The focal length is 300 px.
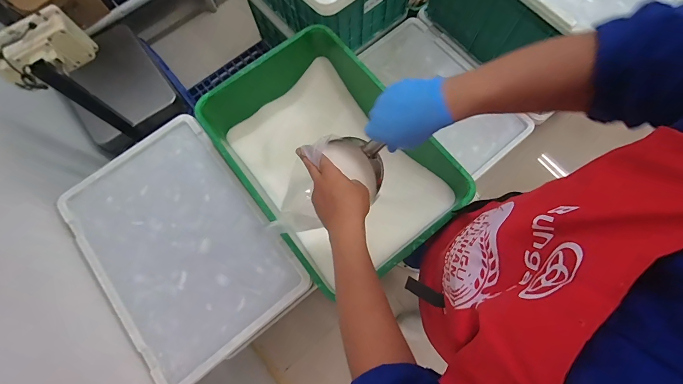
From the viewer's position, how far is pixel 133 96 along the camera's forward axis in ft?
4.884

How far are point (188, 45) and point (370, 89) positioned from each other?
1550 millimetres

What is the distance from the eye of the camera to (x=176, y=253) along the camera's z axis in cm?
81.0

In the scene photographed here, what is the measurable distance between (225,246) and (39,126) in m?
0.959

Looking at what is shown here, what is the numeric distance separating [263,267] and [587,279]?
2.324 ft

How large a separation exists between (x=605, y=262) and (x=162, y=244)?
0.909 meters

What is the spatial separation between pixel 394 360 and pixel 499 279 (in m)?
0.150

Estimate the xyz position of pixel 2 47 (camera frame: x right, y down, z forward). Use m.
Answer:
(-0.909, -0.387, 0.810)

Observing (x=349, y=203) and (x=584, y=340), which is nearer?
(x=584, y=340)

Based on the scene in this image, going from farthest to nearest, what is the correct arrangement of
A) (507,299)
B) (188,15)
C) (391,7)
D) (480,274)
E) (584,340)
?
(188,15) > (391,7) > (480,274) > (507,299) > (584,340)

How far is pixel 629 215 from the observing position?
0.686 feet

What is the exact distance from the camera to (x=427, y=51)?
45.88 inches

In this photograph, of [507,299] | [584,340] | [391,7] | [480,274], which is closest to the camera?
[584,340]

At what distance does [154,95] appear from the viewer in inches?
62.25

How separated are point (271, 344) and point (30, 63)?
3.855ft

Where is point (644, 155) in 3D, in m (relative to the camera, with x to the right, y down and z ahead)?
(0.237, -0.028, 0.237)

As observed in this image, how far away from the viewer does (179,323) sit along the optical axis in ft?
2.492

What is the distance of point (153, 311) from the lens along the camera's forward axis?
2.511ft

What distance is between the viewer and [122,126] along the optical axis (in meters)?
1.042

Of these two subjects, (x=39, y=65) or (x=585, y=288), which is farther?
(x=39, y=65)

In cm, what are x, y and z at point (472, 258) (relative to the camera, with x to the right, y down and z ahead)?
(14.8, 7.5, 34.2)

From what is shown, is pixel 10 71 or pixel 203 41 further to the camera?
pixel 203 41

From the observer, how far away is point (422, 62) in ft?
3.809
